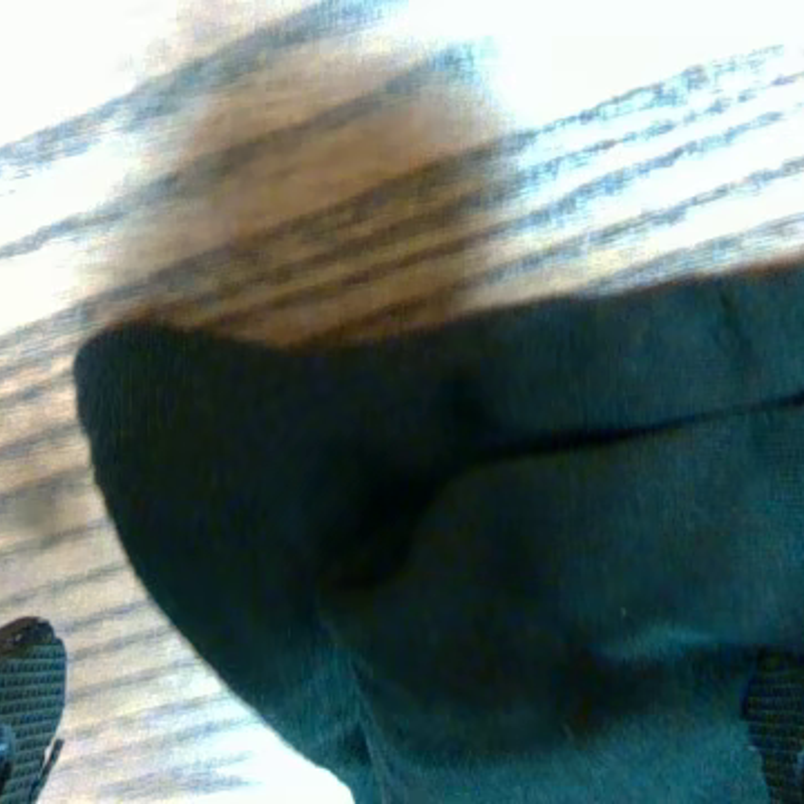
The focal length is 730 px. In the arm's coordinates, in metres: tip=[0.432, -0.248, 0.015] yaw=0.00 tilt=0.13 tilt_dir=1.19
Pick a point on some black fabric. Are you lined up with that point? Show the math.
Black fabric: at (485, 525)
Where the gripper would land: (403, 640)
Error right in the image ≈ 0.011 m
Error up in the image ≈ 0.015 m
Image right, in the arm's axes = (cos(yaw), sin(yaw)) = (cos(0.00), sin(0.00)) = (1.000, 0.000)
Image up, in the arm's axes = (-sin(yaw), cos(yaw)) = (0.000, 1.000)
Move = error right × image right + error up × image up = 0.011 × (1.000, 0.000) + 0.015 × (0.000, 1.000) = (0.011, 0.015) m
Goal = tip + move = (0.432, -0.248) + (0.011, 0.015) = (0.443, -0.233) m
Distance to move = √(0.011² + 0.015²) = 0.019 m
Lined up (within 0.02 m)? 0.019 < 0.02, so yes
